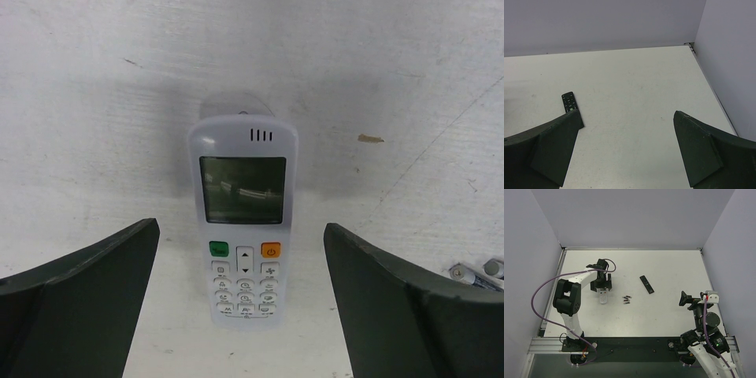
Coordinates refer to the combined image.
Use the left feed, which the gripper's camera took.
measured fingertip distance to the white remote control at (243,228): 0.2 centimeters
